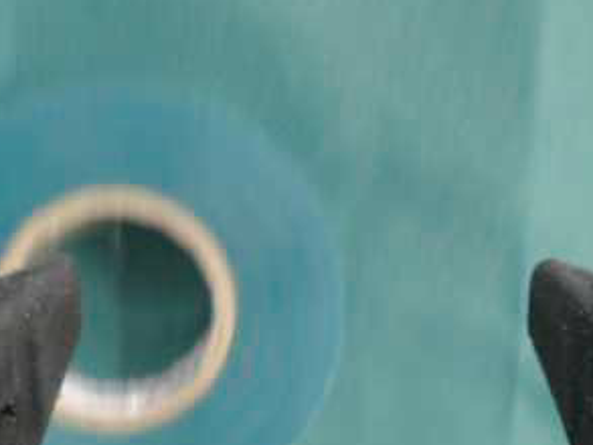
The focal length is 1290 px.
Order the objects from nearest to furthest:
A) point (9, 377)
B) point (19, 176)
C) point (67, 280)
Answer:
point (9, 377) → point (67, 280) → point (19, 176)

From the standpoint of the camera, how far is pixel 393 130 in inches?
8.49

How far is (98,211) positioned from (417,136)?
0.179 ft

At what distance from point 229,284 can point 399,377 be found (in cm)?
3.3

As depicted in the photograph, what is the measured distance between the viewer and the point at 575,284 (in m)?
0.148

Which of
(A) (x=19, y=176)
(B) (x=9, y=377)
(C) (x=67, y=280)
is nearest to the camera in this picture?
(B) (x=9, y=377)

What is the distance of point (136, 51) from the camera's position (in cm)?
20.9

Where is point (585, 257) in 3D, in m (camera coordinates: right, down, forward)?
(0.049, 0.006, 0.221)

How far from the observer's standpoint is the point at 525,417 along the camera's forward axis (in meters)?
0.221

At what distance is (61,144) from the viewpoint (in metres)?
0.209

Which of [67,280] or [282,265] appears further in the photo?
[282,265]

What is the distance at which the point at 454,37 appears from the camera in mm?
216

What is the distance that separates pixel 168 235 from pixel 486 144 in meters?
0.055

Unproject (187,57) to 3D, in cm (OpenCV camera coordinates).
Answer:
(-1.8, -2.7, 21.1)

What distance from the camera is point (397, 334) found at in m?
0.218

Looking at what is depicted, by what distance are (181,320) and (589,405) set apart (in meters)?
0.087

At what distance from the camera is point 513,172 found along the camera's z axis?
219mm

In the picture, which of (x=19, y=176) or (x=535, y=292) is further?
(x=19, y=176)

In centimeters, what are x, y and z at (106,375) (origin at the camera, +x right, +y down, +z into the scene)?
(-3.1, 2.5, 21.2)

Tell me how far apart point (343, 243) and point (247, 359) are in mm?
25

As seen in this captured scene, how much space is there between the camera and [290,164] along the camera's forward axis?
0.701ft

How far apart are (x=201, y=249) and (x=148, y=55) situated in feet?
0.108

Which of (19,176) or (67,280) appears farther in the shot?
(19,176)
